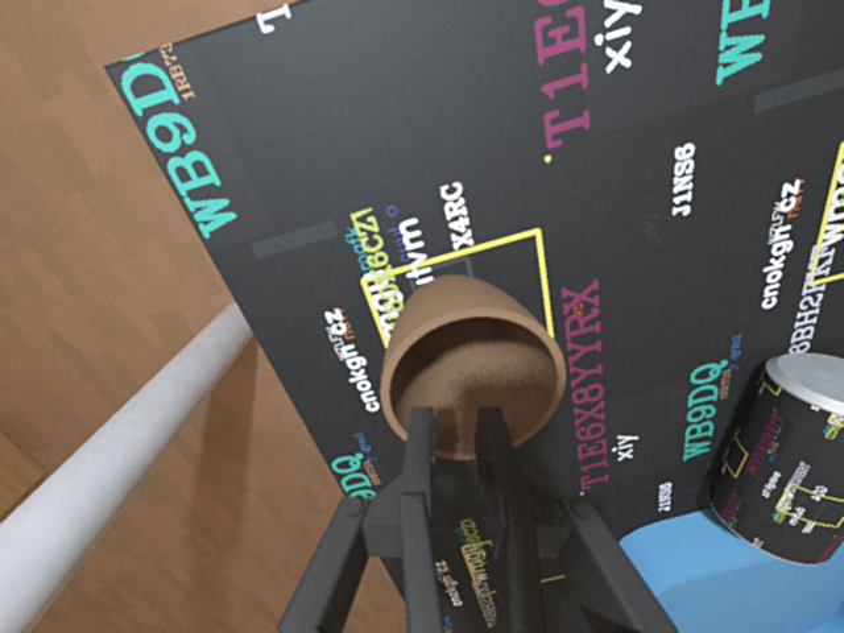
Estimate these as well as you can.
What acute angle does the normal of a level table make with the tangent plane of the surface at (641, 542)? 0 deg.
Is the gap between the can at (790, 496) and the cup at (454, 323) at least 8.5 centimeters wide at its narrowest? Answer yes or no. Yes.
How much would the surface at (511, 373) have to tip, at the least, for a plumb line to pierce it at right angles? 81 deg.
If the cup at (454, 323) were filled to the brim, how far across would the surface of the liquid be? 7.0 centimeters.
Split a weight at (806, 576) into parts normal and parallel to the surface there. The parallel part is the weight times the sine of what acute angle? 0 deg.
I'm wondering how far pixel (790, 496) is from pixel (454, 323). 22.5 centimeters.
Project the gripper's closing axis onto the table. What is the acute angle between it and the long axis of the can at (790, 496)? 88 deg.
